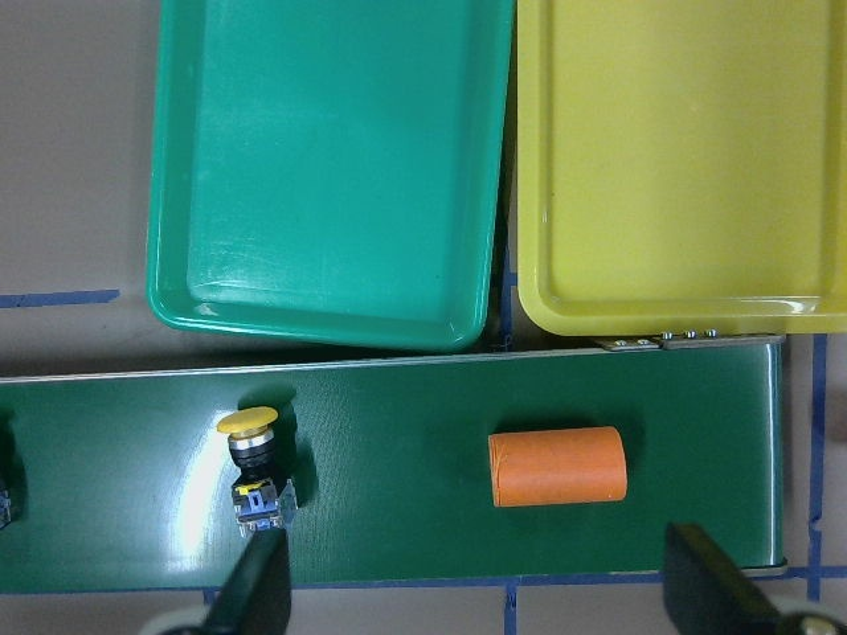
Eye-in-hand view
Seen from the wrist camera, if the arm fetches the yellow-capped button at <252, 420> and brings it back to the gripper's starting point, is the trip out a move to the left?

Yes

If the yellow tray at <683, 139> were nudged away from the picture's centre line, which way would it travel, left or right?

Right

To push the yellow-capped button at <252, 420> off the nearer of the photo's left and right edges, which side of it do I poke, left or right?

Right

